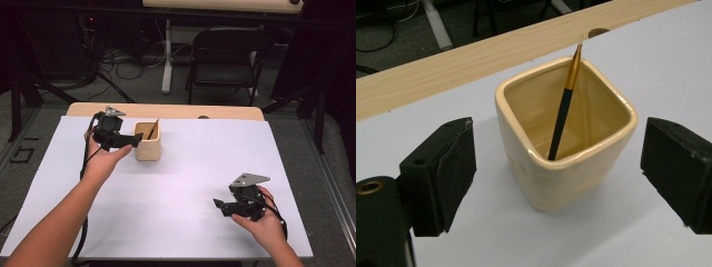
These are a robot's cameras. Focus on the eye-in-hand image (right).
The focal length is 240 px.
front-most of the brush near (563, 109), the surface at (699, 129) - The brush near (563, 109).
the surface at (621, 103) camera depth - 6.6 inches.
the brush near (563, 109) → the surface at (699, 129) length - 7.9 inches.
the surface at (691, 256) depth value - 8.5 inches.
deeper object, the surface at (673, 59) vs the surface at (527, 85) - The surface at (673, 59).
